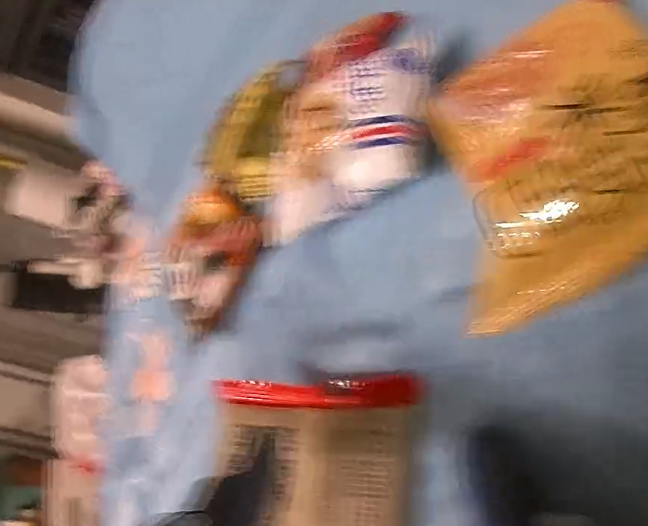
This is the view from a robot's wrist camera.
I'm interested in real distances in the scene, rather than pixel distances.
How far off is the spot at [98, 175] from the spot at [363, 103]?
The spot at [363, 103] and the spot at [98, 175] sit about 0.690 m from each other.
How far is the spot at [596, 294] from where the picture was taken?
The spot at [596, 294] sits 0.092 m from the camera.
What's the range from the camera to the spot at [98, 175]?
Seen from the camera, the spot at [98, 175] lies at a depth of 0.706 m.
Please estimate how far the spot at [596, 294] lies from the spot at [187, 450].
Between the spot at [596, 294] and the spot at [187, 450], the distance is 0.235 m.
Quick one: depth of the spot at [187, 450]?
Looking through the camera, the spot at [187, 450] is about 0.246 m away.
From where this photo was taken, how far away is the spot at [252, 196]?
The range from the camera to the spot at [252, 196] is 0.247 m.
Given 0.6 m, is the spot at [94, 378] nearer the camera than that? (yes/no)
No
